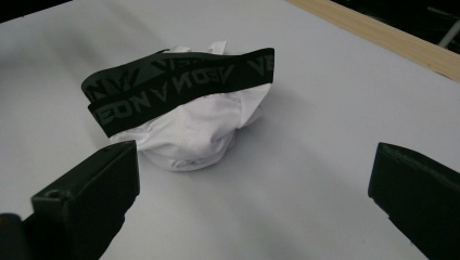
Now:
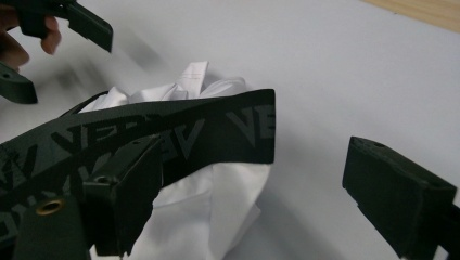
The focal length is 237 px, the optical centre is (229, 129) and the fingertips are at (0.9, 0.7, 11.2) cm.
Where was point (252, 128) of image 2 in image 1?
[262, 67]
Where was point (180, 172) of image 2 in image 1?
[221, 90]
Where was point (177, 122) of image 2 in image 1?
[219, 64]
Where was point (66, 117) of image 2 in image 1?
[160, 54]
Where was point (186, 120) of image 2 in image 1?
[224, 64]
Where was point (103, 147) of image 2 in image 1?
[183, 70]
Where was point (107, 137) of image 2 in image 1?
[184, 65]
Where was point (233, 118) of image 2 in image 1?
[251, 63]
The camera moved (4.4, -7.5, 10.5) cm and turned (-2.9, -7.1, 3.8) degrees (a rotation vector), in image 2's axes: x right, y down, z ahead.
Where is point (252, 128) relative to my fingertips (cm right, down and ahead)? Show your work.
Match in image 1: (262, 67)
Lens distortion: small
Corrected for the turn = (262, 67) rotated by (2.9, 7.1, -3.8) degrees = (289, 49)
Parallax in y = 49 - 128 = -79 px
Pixels from centre = 49 - 129 = -80 px
Depth = (focal length * move down - pixels from centre * move ahead) / parallax = (237 * (-7.5) - (-80) * 10.5) / (-79) = (-1777.5 - (-840)) / (-79) = -937.5 / (-79) = 11.9 cm
Right of the camera = (x - centre x) * depth / focal length = (252 - 229) * 11.9 / 237 = 1.2 cm
Down from the camera = (y - centre y) * depth / focal length = (128 - 129) * 11.9 / 237 = -0.1 cm
From the fingertips = (right, down, depth) - fingertips = (1.2, -0.1, 11.9) - (0.9, 0.7, 11.2) = (0.3, -0.8, 0.7) cm
Between the fingers? maybe
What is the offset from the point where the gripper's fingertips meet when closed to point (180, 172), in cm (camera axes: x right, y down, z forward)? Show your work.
Match in image 1: (221, 90)
Lens distortion: small
Corrected for the turn = (221, 90) rotated by (2.9, 7.1, -3.8) degrees = (247, 77)
Parallax in y = 77 - 172 = -95 px
Pixels from centre = 77 - 129 = -52 px
Depth = (focal length * move down - pixels from centre * move ahead) / parallax = (237 * (-7.5) - (-52) * 10.5) / (-95) = (-1777.5 - (-546)) / (-95) = -1231.5 / (-95) = 13.0 cm
Right of the camera = (x - centre x) * depth / focal length = (180 - 229) * 13.0 / 237 = -2.7 cm
Down from the camera = (y - centre y) * depth / focal length = (172 - 129) * 13.0 / 237 = 2.4 cm
From the fingertips = (right, down, depth) - fingertips = (-2.7, 2.4, 13.0) - (0.9, 0.7, 11.2) = (-3.6, 1.7, 1.8) cm
Between the fingers? no
